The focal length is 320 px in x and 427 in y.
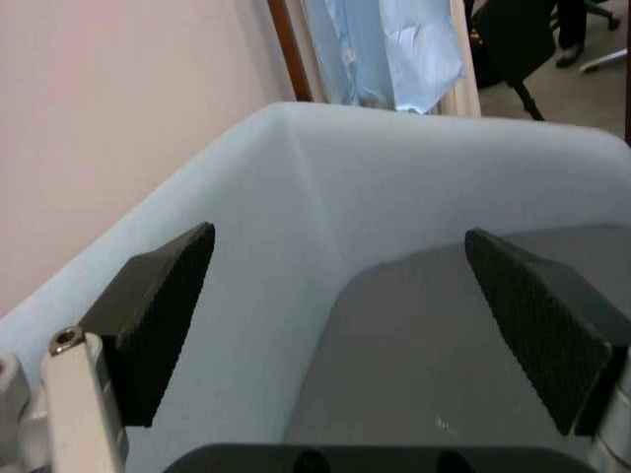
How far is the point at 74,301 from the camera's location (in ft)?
1.235

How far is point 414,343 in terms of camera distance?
23.51 inches

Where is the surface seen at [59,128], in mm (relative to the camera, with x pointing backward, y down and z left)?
(-456, -119, 363)

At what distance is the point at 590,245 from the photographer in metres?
0.530

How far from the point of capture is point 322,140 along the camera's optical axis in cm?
68.8

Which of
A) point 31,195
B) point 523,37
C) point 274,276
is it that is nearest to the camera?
point 31,195

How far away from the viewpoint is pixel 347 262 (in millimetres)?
793

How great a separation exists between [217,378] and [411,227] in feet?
1.503

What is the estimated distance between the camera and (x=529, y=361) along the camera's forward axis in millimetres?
94

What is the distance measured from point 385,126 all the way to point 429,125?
0.082 m

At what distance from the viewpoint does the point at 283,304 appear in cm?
63.1

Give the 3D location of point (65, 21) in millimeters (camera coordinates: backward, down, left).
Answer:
(-467, -241, 363)

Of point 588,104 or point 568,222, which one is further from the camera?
point 588,104

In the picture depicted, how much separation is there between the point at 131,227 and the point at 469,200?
589 millimetres

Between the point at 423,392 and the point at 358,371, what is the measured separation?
0.418 ft

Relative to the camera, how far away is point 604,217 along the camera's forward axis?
0.539 m

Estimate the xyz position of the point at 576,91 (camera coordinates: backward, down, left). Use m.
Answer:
(-1.913, -0.670, -1.599)

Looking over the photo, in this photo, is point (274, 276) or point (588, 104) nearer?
point (274, 276)

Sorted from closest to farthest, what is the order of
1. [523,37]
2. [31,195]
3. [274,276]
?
[31,195] → [274,276] → [523,37]

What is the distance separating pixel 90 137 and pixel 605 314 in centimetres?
60.1

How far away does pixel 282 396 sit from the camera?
0.598 metres

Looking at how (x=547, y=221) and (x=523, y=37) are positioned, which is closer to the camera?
(x=547, y=221)
